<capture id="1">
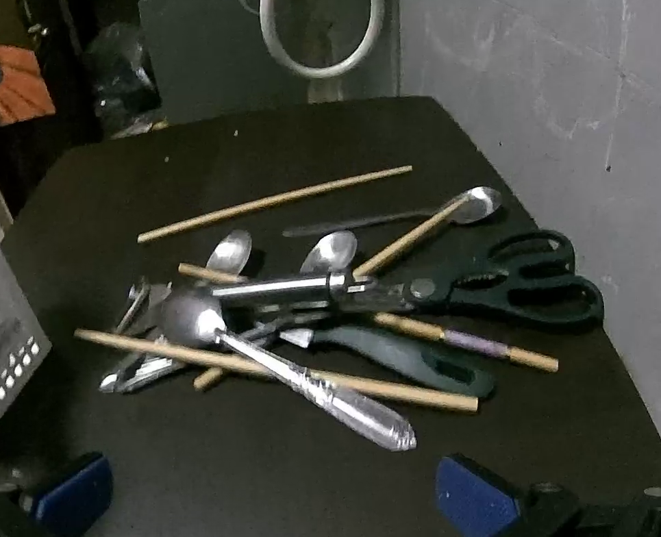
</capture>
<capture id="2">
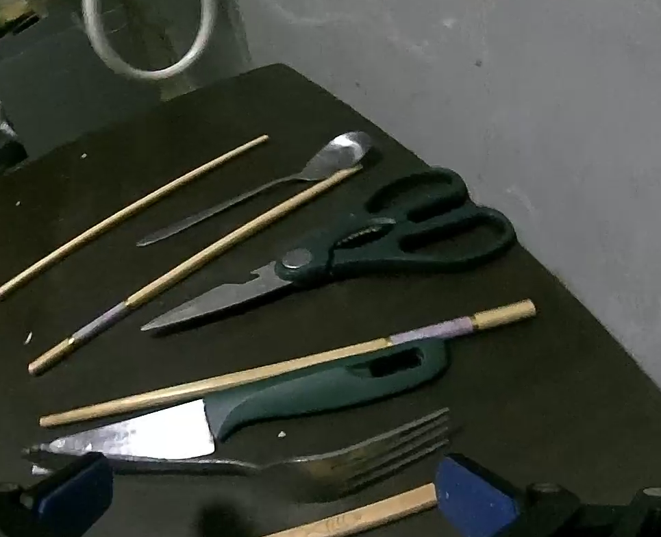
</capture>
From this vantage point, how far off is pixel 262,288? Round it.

The scene depth at pixel 262,288 is 26 centimetres.

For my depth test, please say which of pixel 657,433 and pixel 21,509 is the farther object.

As for pixel 657,433 and pixel 21,509, the farther away is pixel 657,433.

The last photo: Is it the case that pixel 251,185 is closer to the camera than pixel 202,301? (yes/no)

No

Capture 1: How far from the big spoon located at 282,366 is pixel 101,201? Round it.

The real-world distance between pixel 101,201 and the big spoon located at 282,366 is approximately 32 centimetres.

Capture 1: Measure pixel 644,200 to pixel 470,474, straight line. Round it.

In the real scene, pixel 644,200 and pixel 470,474 are separated by 20 centimetres, point to point.

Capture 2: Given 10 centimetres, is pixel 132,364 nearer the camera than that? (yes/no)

No

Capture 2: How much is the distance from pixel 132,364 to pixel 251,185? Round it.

In the real scene, pixel 132,364 and pixel 251,185 are separated by 16 centimetres, point to point.

